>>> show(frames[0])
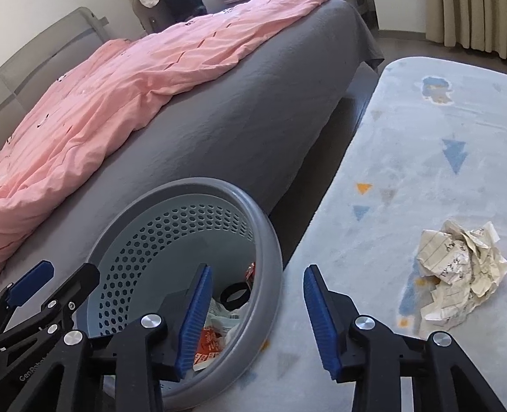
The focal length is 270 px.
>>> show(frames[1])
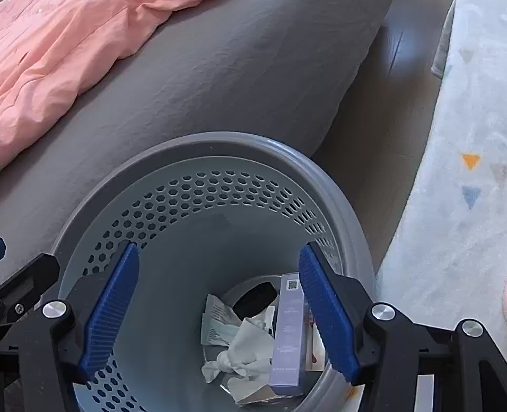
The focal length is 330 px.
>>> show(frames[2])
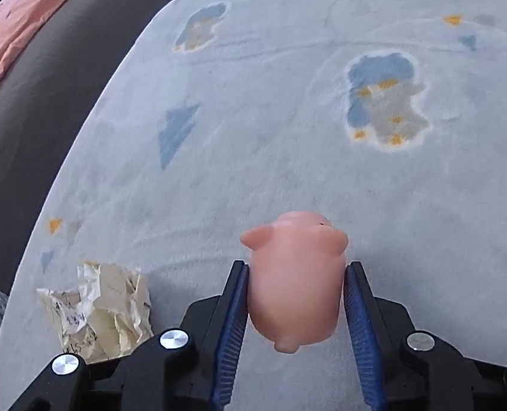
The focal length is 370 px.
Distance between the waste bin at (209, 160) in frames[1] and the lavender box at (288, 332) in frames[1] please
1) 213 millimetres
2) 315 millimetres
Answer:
1
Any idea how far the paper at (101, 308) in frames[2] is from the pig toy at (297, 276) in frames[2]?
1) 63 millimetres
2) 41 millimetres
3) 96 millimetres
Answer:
3
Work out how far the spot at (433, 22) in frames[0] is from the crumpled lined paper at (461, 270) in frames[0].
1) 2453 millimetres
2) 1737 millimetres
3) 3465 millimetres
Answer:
2
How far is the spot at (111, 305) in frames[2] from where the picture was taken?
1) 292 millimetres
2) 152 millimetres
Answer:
2
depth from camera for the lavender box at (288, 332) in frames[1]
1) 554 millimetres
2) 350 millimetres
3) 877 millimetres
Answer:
2
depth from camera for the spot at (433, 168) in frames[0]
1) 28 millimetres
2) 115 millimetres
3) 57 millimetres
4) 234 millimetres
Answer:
4
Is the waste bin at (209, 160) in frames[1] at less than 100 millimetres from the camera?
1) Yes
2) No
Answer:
2
